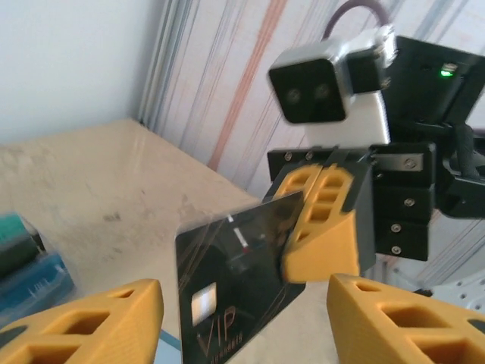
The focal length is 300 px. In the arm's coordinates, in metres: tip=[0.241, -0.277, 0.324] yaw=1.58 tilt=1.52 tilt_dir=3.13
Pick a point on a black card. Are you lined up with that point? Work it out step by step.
Black card: pixel (231, 288)
Going straight down, the gripper lands at: (223, 320)
Gap right in the image ≈ 0.000 m
Gap up in the image ≈ 0.009 m
Image right, in the arm's axes = (cos(yaw), sin(yaw)) = (cos(1.58), sin(1.58)) = (-0.009, 1.000)
Image up, in the arm's axes = (-sin(yaw), cos(yaw)) = (-1.000, -0.009)
Move = gap right * image right + gap up * image up = 0.000 * (-0.009, 1.000) + 0.009 * (-1.000, -0.009) = (-0.009, 0.000) m
Target = tip + move = (0.241, -0.277) + (-0.009, 0.000) = (0.232, -0.277) m
Length of the move = sqrt((-0.009)^2 + 0.000^2) = 0.009 m
Lined up (within 0.02 m)? 0.009 < 0.02, so yes
